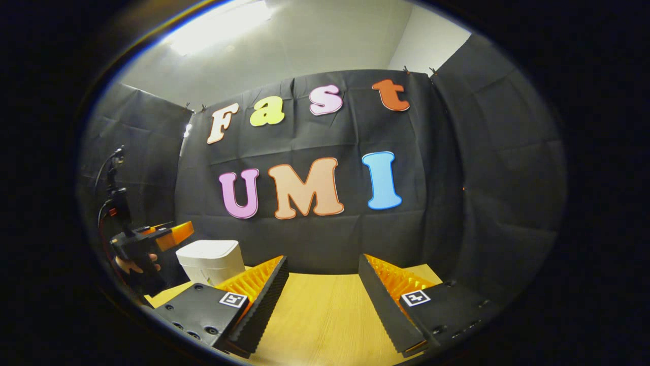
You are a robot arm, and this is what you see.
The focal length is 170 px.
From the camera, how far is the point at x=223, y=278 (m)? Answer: 0.368 meters
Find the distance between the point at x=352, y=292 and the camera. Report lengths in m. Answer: 0.554 meters
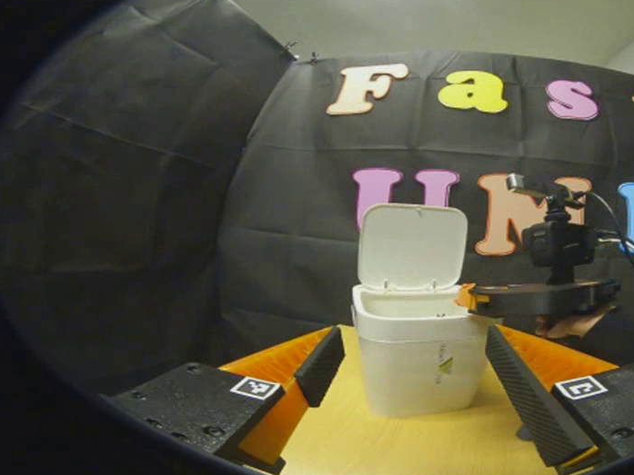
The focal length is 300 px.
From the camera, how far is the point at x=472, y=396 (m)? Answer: 0.350 meters
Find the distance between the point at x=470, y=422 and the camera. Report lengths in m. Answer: 0.323 meters
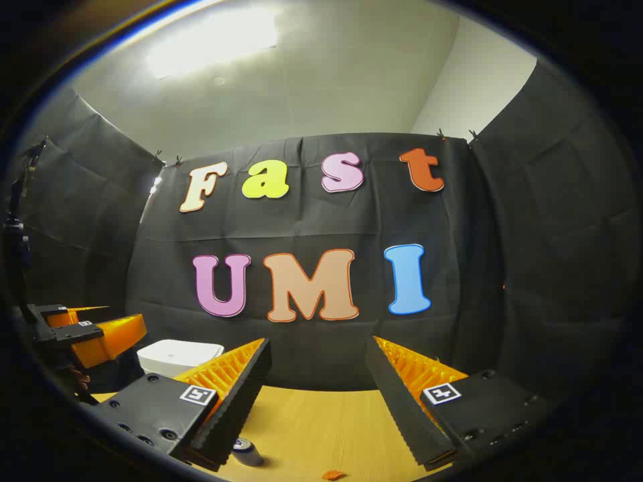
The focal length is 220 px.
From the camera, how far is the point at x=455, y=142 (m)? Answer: 1.050 meters
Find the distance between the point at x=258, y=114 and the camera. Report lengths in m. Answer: 1.961 meters
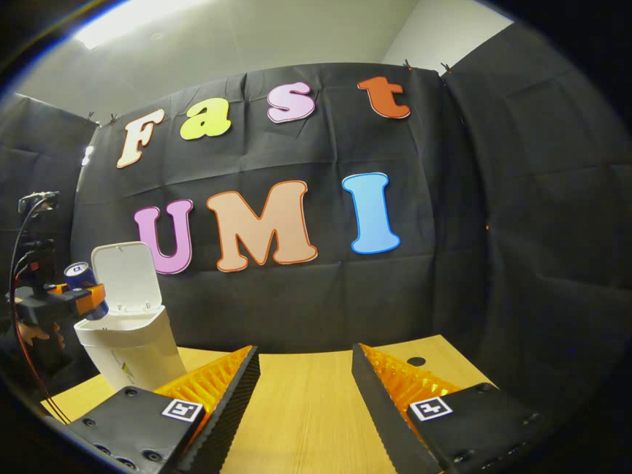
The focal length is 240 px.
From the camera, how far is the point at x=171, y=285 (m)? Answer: 0.759 meters
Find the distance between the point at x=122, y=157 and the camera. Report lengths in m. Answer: 0.834 meters
